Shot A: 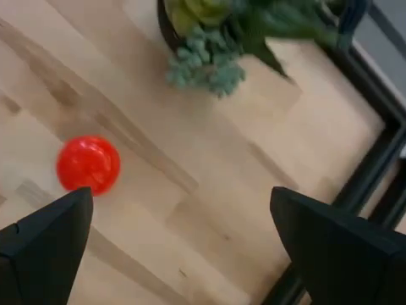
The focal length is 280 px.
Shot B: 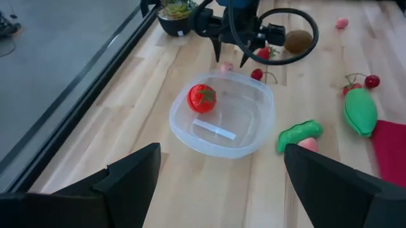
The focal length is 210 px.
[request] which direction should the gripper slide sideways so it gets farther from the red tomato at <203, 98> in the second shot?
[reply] right
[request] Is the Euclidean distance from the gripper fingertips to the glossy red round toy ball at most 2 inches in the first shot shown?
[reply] No
